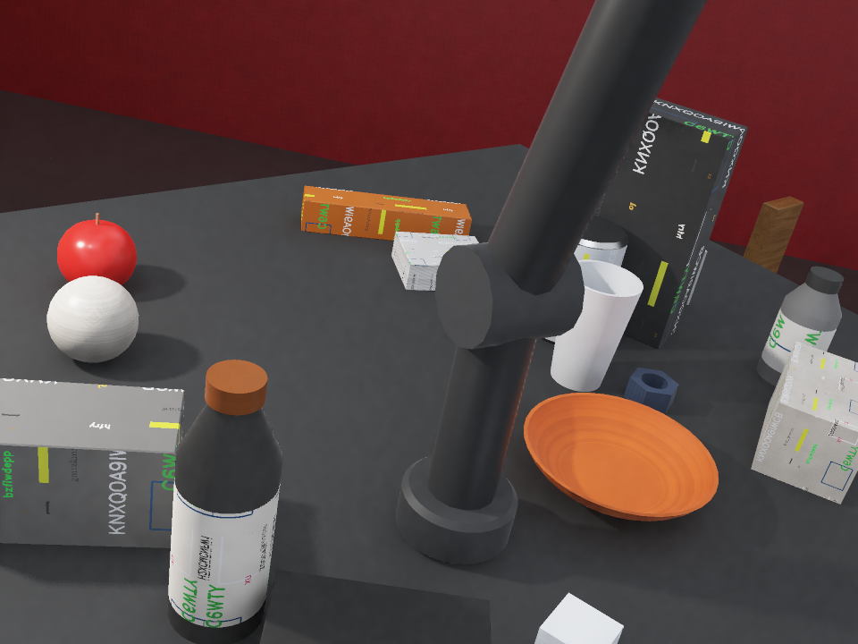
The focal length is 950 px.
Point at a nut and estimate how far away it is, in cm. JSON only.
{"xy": [651, 389], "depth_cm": 80.9}
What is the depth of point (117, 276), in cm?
80.8
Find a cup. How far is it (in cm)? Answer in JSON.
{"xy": [595, 326], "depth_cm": 78.6}
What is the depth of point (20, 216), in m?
0.928
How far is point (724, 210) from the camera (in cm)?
367.3
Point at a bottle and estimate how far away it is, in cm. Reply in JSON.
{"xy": [224, 510], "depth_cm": 47.7}
